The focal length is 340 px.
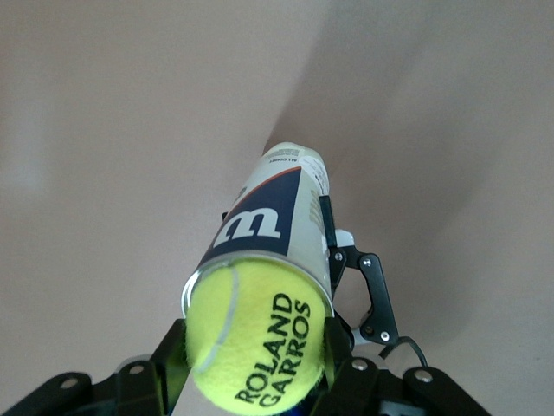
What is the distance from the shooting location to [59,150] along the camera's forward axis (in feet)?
1.192

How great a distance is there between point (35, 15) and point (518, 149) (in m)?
0.469

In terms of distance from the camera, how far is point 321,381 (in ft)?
0.529

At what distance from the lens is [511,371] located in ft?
1.422

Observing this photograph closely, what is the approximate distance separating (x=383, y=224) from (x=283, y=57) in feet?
0.651

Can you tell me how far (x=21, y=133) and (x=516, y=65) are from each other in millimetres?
492

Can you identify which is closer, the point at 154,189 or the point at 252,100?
the point at 252,100

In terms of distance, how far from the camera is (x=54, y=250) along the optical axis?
424 millimetres

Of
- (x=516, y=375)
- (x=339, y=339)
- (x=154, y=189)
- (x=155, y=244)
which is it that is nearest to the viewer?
(x=339, y=339)

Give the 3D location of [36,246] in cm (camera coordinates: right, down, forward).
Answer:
(-31.0, 4.8, 42.5)

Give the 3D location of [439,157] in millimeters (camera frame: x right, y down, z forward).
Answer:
(157, -51, 327)

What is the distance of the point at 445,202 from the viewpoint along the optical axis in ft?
1.135

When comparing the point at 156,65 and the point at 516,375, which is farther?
the point at 516,375

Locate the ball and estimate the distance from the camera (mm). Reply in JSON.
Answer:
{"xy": [260, 342], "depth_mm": 128}

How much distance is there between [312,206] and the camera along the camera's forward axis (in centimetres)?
20.4

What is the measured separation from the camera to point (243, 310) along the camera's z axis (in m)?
0.130

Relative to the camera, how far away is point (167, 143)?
348 mm

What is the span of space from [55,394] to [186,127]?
0.278 metres

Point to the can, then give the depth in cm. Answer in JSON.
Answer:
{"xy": [273, 212], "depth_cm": 17.3}
